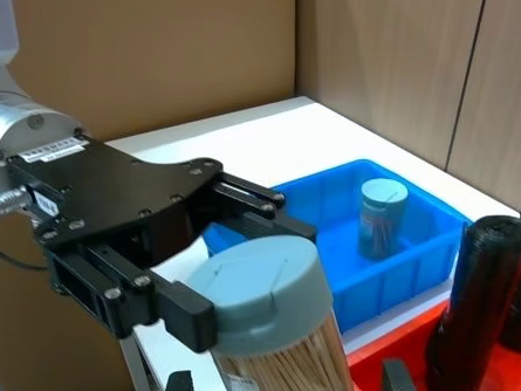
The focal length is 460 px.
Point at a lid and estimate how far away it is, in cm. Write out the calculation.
Position in the image: (267, 289)
Endpoints: (217, 312), (323, 273)
Apparent size = √((323 - 217)² + (312 - 273)²) = 113 px
Actual size ≈ 3.7 cm
Depth = focal length · actual size / apparent size = 460 · 3.7 / 113 = 15.1 cm
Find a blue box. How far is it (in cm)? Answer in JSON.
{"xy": [323, 199], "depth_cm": 55.5}
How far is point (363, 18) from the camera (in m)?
0.720
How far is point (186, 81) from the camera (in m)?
0.799
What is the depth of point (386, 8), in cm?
67.6
